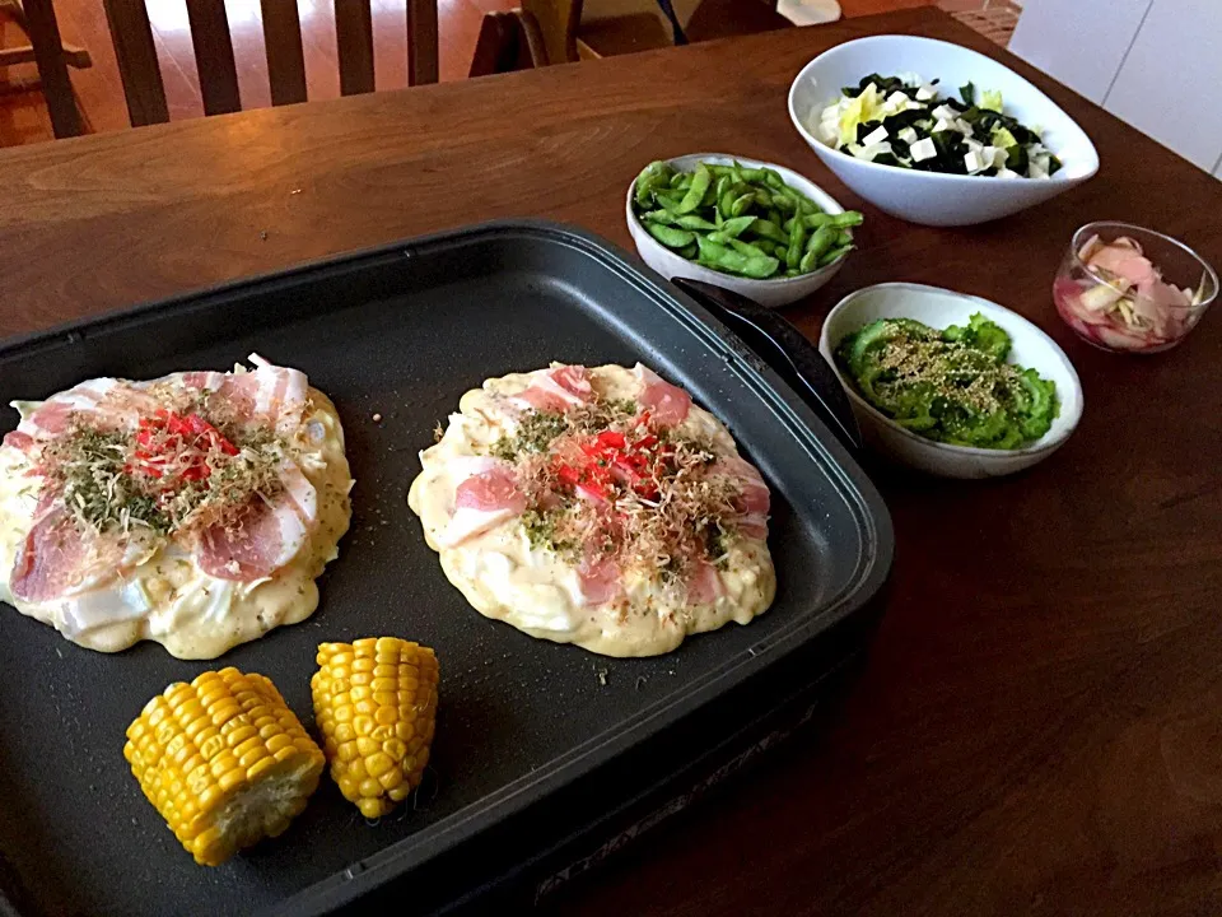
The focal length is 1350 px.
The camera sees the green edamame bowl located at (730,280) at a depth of 0.743 m.
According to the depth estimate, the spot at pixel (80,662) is 0.559 m from the camera.
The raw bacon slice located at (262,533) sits 0.595 m from the camera.
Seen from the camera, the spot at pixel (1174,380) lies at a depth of 0.803 m.
